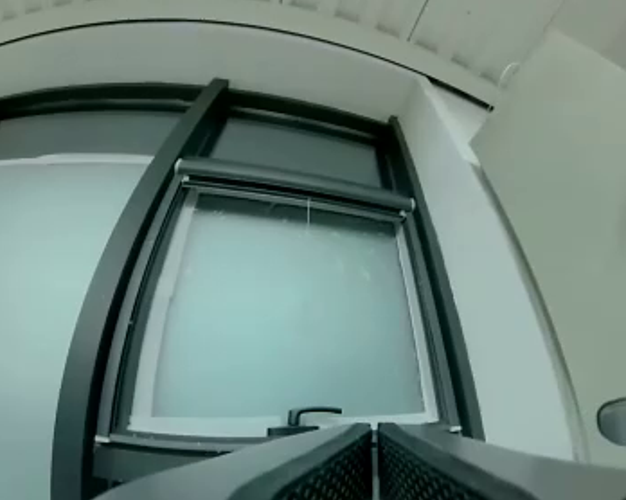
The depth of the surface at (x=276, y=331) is 27.8 inches.
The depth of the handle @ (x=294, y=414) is 21.9 inches.
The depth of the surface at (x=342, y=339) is 28.4 inches.
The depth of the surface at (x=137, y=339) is 23.6 inches.
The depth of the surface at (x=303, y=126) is 56.3 inches.
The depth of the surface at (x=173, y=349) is 24.9 inches.
